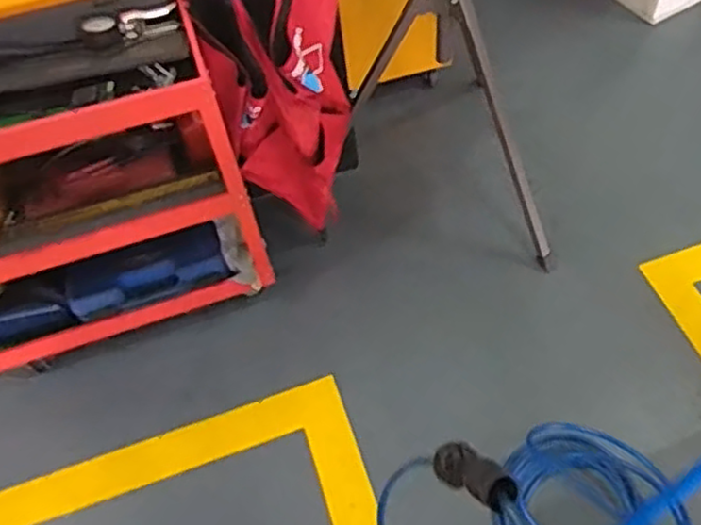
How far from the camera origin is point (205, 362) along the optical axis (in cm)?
188.5

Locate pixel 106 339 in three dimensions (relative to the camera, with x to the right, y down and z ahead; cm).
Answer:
(-60.1, 18.9, 180.3)

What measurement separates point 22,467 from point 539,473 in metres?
1.276

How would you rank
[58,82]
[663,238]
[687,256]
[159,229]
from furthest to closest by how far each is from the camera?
[663,238] → [687,256] → [159,229] → [58,82]

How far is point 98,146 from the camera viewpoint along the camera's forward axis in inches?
62.92

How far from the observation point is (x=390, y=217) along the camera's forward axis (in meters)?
1.984

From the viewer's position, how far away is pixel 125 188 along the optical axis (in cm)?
153.2

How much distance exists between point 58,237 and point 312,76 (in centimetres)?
62.2

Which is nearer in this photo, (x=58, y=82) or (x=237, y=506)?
(x=58, y=82)

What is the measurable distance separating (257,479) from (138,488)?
26.1 centimetres

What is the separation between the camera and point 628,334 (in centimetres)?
174.2

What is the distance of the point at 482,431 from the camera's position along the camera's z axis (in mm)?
1838

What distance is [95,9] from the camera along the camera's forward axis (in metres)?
1.362

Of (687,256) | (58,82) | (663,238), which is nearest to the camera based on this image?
(58,82)

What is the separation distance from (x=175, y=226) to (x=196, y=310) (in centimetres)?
35.8

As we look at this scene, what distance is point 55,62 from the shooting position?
132.4 cm

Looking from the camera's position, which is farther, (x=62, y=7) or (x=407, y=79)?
(x=407, y=79)

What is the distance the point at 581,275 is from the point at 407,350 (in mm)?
512

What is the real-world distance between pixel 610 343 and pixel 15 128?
142.0cm

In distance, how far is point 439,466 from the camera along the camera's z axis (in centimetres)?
74.3

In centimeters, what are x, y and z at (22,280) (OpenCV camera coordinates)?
(-70.7, 3.6, 158.6)

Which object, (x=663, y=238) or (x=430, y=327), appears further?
(x=663, y=238)

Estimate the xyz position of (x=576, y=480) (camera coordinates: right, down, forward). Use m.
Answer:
(0.480, 0.457, 1.449)
